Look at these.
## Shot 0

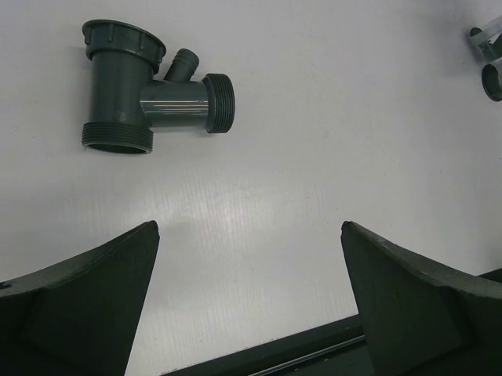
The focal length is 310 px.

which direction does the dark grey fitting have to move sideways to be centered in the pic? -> right
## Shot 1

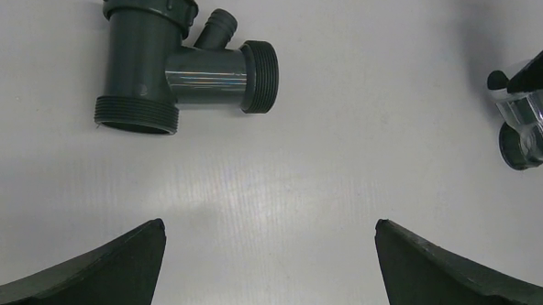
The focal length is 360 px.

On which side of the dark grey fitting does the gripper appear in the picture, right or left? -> right
